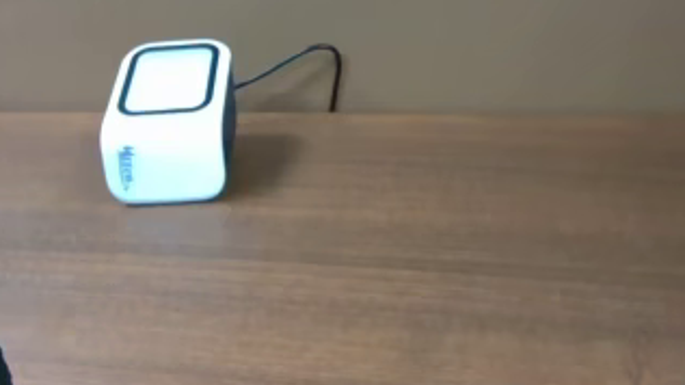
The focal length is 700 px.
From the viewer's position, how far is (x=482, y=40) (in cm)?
58.6

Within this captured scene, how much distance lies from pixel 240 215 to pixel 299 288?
0.320 feet

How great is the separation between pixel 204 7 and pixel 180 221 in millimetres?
220

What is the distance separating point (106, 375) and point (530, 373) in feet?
0.703

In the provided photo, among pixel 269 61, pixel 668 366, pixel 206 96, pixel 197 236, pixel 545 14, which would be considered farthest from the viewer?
pixel 269 61

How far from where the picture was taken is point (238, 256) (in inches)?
17.92

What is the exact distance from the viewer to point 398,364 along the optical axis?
1.191 feet

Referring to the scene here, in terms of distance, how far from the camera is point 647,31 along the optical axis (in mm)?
557

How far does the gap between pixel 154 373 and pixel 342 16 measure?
0.348 meters

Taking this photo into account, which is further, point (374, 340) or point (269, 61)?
point (269, 61)

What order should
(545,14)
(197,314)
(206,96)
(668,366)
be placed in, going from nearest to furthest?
(668,366), (197,314), (206,96), (545,14)

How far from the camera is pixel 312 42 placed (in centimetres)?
61.5

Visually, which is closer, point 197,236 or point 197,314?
point 197,314

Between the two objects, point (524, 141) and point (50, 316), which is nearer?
point (50, 316)

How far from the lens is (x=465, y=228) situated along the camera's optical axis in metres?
0.464

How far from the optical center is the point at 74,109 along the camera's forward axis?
2.287 feet

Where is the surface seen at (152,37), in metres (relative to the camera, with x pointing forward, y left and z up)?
(0.641, 0.176, 0.143)

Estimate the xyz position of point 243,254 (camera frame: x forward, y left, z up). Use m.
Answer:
(0.457, 0.064, -0.039)

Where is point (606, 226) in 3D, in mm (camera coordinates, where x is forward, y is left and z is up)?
(454, -170, -21)

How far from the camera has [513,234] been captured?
1.492 feet

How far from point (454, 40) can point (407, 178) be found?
14.3 centimetres

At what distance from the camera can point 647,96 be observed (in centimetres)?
58.7

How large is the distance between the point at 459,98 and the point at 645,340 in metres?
0.304
